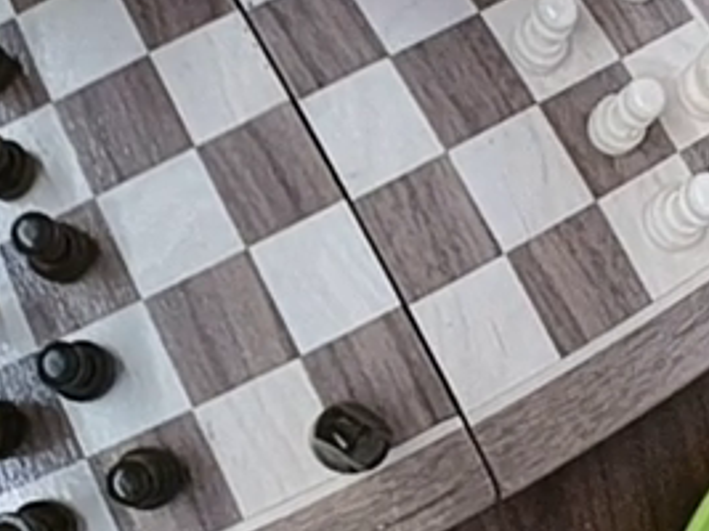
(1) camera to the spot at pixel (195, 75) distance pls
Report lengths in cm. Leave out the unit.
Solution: 23.6
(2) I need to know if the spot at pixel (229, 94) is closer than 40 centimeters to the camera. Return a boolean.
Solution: true
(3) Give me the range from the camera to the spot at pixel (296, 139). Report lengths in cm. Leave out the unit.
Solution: 23.4
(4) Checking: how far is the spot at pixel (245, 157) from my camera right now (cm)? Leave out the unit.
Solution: 23.2
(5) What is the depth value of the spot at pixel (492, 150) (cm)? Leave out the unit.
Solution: 23.6
